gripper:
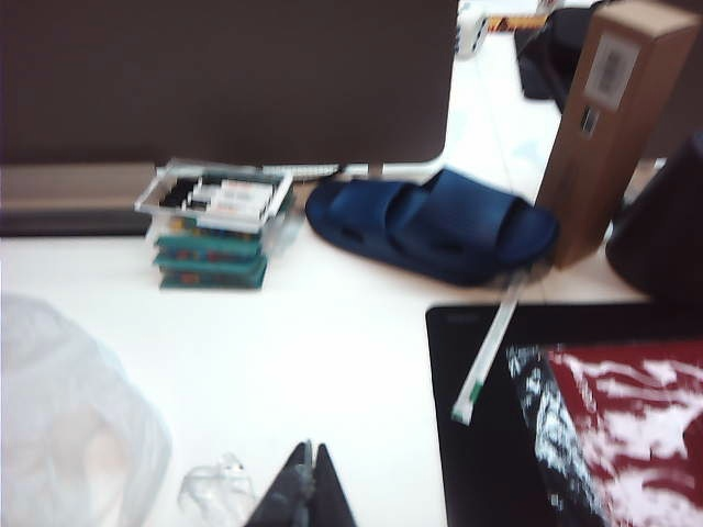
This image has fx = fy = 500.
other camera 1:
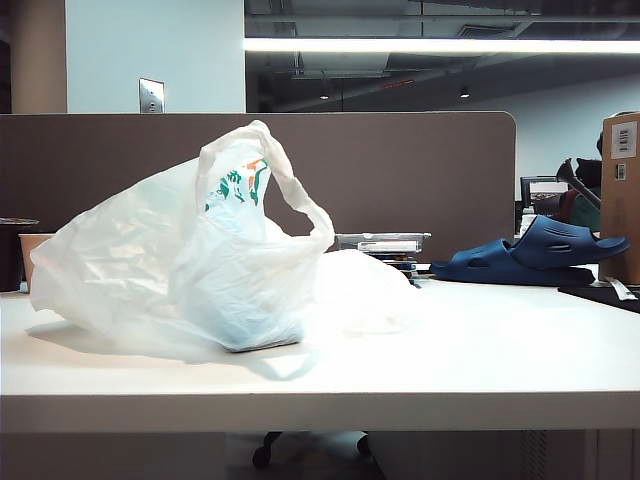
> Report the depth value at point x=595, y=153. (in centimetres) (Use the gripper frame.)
50.9 cm
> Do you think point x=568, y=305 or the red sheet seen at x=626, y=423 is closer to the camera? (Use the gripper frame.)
the red sheet seen at x=626, y=423
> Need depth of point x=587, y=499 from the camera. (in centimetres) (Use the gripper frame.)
43.2 cm
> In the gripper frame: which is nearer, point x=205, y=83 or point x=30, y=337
point x=30, y=337
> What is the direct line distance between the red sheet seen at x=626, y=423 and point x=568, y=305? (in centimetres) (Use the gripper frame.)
14.5 cm
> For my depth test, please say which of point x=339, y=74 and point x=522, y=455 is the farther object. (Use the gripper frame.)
point x=339, y=74
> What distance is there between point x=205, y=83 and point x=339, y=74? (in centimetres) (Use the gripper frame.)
17.6 cm
